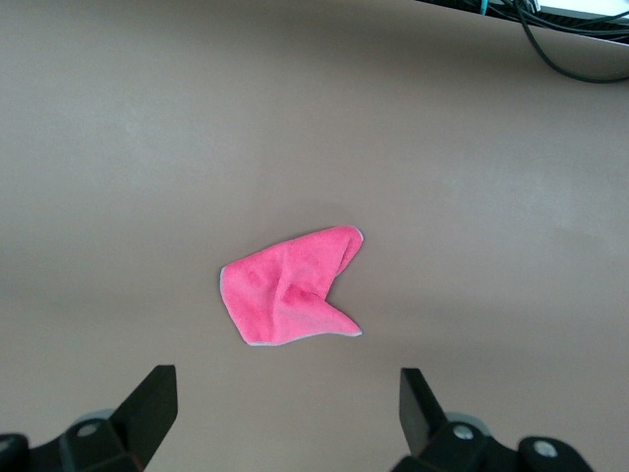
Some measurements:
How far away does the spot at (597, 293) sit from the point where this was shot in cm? Depth: 59.7 cm.
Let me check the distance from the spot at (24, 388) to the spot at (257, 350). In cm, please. I'd say 35.9 cm.
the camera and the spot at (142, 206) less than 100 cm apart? yes
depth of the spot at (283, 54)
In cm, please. I'd say 54.4 cm.
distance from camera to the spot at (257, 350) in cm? I'd estimate 58.5 cm.
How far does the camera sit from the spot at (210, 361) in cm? The depth is 58.3 cm.
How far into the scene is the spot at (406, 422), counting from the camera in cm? Close to 13.7 cm.
